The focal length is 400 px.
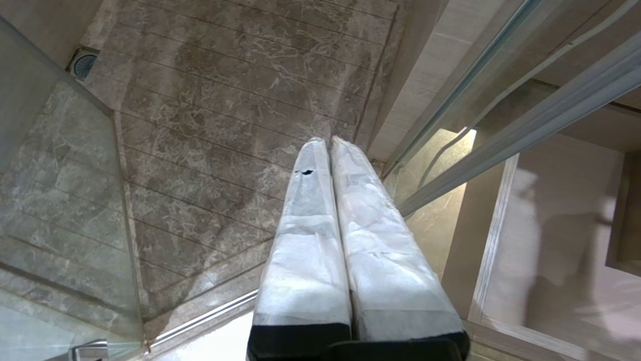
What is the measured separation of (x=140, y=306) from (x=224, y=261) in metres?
0.204

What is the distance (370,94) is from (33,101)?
0.719m

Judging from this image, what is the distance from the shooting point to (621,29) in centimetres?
47.1

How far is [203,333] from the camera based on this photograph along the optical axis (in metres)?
0.862

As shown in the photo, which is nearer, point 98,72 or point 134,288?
point 134,288

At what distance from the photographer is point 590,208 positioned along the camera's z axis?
747 mm

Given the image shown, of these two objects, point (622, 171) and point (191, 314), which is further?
point (191, 314)

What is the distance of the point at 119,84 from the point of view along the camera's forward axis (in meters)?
0.968

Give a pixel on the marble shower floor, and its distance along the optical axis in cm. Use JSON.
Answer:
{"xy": [243, 98], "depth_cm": 98.5}

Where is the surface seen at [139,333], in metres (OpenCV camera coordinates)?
(-0.373, 0.314, 0.801)

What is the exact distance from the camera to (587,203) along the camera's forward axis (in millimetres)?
749

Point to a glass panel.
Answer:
(10,160)

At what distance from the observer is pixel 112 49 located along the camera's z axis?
0.990 metres

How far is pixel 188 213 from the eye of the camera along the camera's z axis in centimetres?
90.7

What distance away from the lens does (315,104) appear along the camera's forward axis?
0.998 metres

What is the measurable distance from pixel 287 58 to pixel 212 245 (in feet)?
1.655

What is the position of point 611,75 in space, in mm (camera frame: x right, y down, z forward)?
(134, -49, 195)

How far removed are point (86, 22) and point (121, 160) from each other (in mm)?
400

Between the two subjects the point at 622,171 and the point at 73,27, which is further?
the point at 73,27
